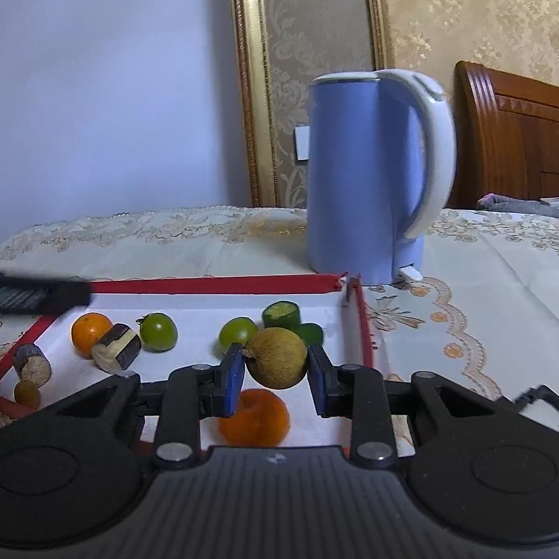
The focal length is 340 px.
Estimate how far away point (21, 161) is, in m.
0.91
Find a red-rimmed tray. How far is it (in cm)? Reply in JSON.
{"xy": [214, 285], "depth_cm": 34.3}
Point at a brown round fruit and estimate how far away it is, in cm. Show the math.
Pixel: (277, 358)
Endpoints: (275, 327), (275, 389)
Span in the image = 389 - 327 = 62 px
Physical span ≈ 2.6 cm
Distance from the camera = focal length × physical span / span in the image = 340 × 2.6 / 62 = 14.3 cm
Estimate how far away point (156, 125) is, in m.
0.90
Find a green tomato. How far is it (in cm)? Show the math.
Pixel: (159, 331)
Endpoints: (154, 312), (162, 352)
Span in the image = √((162 - 154)² + (352 - 312)²) = 41 px
Physical span ≈ 3.6 cm
Distance from the camera = focal length × physical span / span in the image = 340 × 3.6 / 41 = 29.9 cm
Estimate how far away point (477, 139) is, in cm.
80.3
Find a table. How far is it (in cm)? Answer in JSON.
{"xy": [507, 311], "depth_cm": 29.6}
